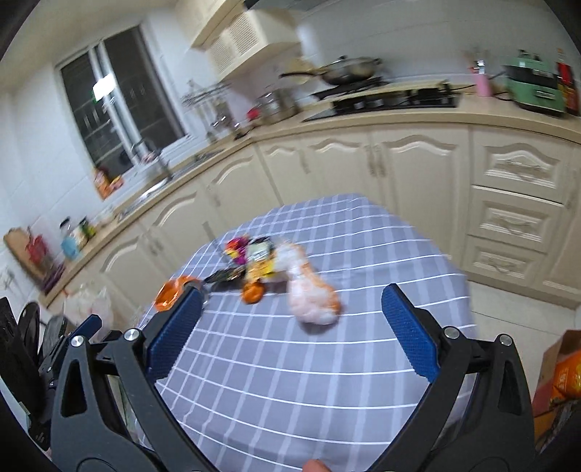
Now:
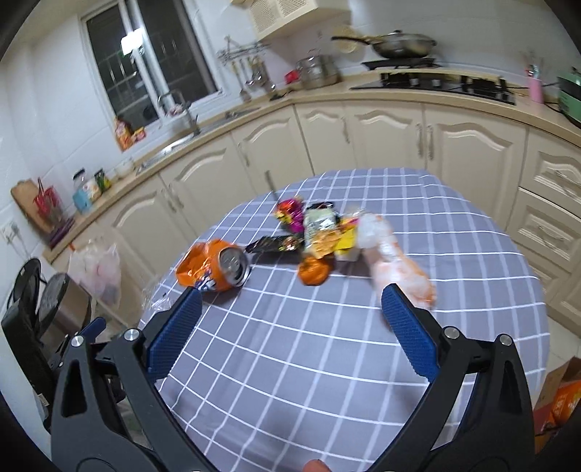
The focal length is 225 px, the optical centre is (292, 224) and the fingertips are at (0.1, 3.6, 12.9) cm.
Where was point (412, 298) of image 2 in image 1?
[317, 306]
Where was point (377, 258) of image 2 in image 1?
[288, 278]
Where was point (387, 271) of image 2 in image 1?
[295, 287]
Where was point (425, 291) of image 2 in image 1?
[327, 300]
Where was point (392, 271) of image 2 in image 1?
[298, 286]
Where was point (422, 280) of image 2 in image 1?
[324, 291]
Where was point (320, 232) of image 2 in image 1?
[256, 262]
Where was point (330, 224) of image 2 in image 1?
[265, 254]
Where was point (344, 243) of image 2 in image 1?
[267, 269]
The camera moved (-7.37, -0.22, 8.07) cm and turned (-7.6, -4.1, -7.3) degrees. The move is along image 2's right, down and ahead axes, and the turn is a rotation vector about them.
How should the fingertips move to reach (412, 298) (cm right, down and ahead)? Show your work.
Match in image 1: (317, 306)
Lens distortion: too large to triangulate
Depth by eye ≈ 17.2 cm
Right of the camera ≈ 10.8 cm
Down from the camera ≈ 6.6 cm
Offset = (right, down, depth) - fingertips = (10.8, 6.6, 17.2) - (0.1, 3.6, 12.9) = (10.7, 3.0, 4.3) cm
Is that point where the fingertips would close? no
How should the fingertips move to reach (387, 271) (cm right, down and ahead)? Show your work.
Match in image 1: (295, 287)
Lens distortion: too large to triangulate
Depth by eye ≈ 19.0 cm
Right of the camera ≈ 8.8 cm
Down from the camera ≈ 4.3 cm
Offset = (right, down, depth) - fingertips = (8.8, 4.3, 19.0) - (0.1, 3.6, 12.9) = (8.7, 0.7, 6.1) cm
Is that point where the fingertips would close? no
